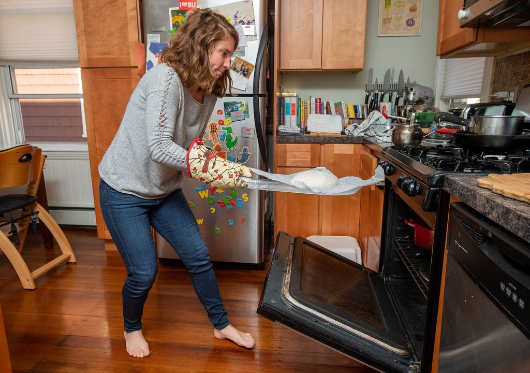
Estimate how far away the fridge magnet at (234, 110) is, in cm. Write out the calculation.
Edge pixels: (223, 111), (249, 111)
Real size across the line of sight ≈ 16.5 cm
Size in the image = 249 − 223 = 26 px
Focal length ≈ 360 px
Depth = focal length × real size / size in the image = 360 × 16.5 / 26 = 228.5 cm
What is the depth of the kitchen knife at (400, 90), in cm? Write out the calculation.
Edge pixels: (402, 69), (397, 105)
Real size across the line of sight ≈ 30.6 cm
Size in the image = √((402 − 397)² + (105 − 69)²) = 36 px
Depth = focal length × real size / size in the image = 360 × 30.6 / 36 = 306.0 cm
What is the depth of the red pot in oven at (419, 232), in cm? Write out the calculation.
Edge pixels: (414, 218), (429, 250)
Real size across the line of sight ≈ 14.8 cm
Size in the image = √((429 − 414)² + (250 − 218)²) = 35 px
Depth = focal length × real size / size in the image = 360 × 14.8 / 35 = 152.2 cm
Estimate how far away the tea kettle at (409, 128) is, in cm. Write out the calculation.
Edge pixels: (411, 112), (411, 145)
Real size across the line of sight ≈ 15.7 cm
Size in the image = 145 − 112 = 33 px
Depth = focal length × real size / size in the image = 360 × 15.7 / 33 = 171.3 cm
